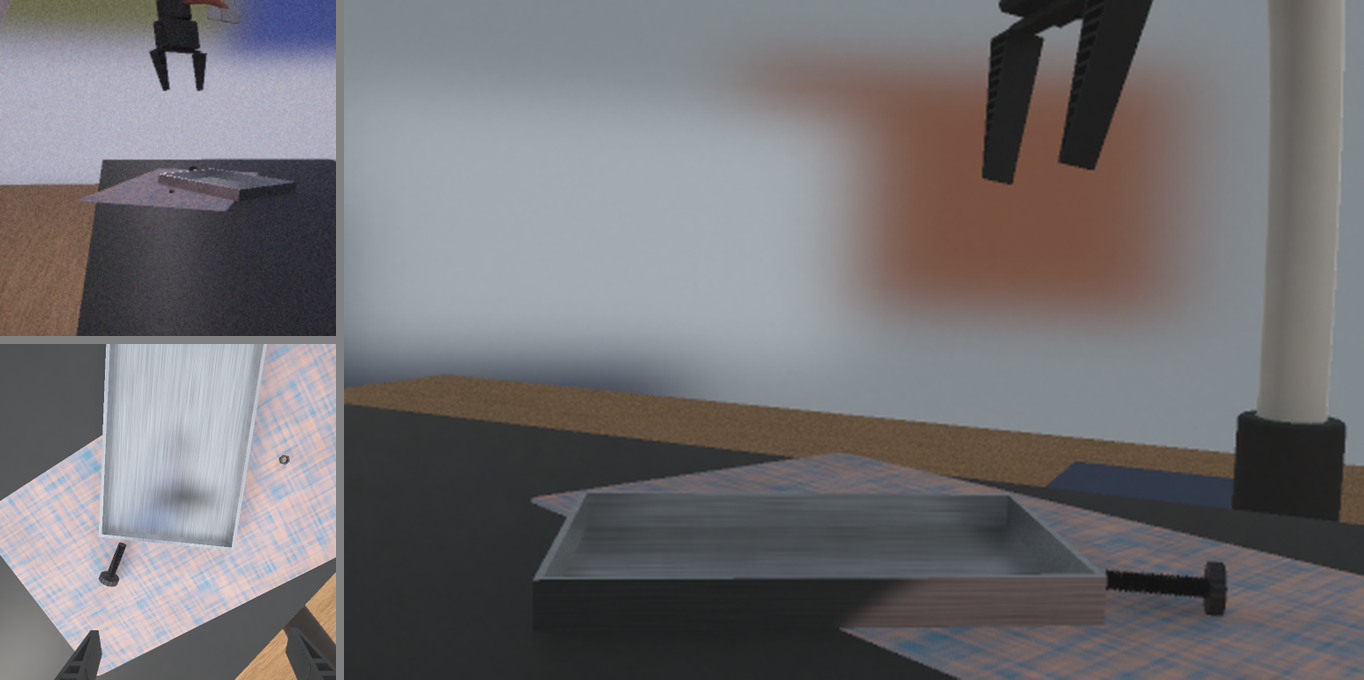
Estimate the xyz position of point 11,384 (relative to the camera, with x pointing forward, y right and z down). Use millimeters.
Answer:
(313, -169, -138)

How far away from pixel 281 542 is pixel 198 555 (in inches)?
3.98

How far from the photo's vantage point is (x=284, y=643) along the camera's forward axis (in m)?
1.175

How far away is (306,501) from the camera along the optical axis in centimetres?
33.0

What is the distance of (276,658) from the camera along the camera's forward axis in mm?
1193

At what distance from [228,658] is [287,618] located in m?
0.095

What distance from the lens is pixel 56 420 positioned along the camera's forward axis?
12.61 inches

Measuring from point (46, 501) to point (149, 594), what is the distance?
17.0 cm

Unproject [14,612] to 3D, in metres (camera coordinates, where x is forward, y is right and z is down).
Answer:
(0.380, -0.202, 0.133)

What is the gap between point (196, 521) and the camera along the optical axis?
1.108 feet

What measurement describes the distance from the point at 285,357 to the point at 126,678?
0.442 m

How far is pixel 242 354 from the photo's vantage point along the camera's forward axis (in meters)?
0.294

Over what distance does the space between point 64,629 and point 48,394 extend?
293mm

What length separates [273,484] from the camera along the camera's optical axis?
0.327m

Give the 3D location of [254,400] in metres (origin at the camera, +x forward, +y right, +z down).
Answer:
(0.287, 0.088, -0.112)

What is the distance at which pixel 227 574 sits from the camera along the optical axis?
35.5cm

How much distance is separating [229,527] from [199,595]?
0.320 ft

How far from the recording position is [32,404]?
12.49 inches
